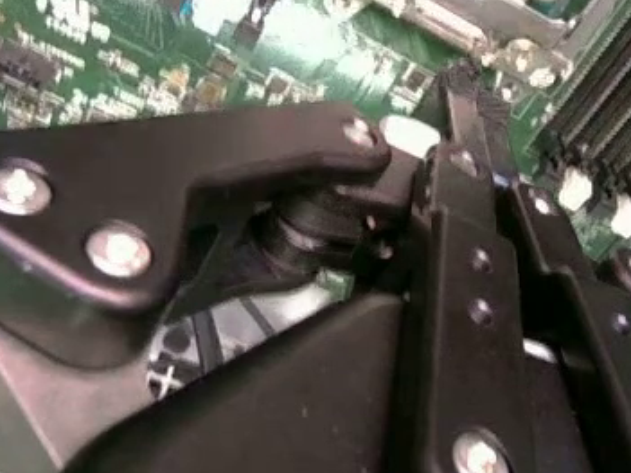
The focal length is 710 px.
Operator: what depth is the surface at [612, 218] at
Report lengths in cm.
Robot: 20.8 cm.
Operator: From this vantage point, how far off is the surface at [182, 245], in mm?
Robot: 78 mm.
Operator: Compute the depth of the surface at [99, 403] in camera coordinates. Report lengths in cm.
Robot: 7.1 cm.
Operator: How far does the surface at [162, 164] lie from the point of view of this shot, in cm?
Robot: 8.7 cm.
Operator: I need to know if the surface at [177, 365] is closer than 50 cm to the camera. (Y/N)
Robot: Y.
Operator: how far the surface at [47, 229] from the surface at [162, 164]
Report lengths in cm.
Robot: 1.9 cm.
